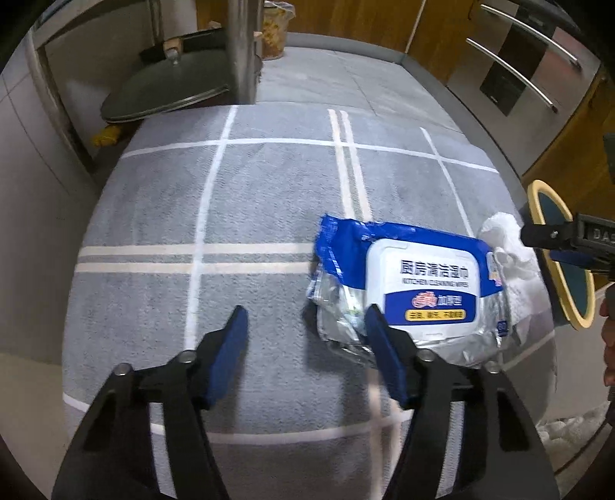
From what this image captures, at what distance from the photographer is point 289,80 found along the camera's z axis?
0.730m

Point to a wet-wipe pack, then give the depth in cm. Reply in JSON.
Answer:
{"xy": [407, 292], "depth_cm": 13.2}

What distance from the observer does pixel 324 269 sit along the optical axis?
0.464ft

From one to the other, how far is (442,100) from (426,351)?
4.068 feet

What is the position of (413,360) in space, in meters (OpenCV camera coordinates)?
(0.040, 0.040, 0.075)

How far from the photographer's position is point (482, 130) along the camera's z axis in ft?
2.088

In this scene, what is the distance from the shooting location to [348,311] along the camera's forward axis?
12.9 centimetres

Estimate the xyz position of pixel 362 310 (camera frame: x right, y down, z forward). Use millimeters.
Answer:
(33, 33, 131)

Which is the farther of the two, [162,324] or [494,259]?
[494,259]

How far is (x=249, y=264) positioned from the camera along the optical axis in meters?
0.158

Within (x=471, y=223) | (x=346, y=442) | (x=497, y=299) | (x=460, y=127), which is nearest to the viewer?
(x=346, y=442)

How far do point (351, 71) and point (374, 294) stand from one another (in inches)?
45.33

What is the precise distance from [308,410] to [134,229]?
18.5 cm

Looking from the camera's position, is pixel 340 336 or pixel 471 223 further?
pixel 471 223

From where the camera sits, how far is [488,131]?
0.607 metres

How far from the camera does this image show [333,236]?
153mm

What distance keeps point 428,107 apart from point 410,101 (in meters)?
0.091

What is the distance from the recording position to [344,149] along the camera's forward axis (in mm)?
221
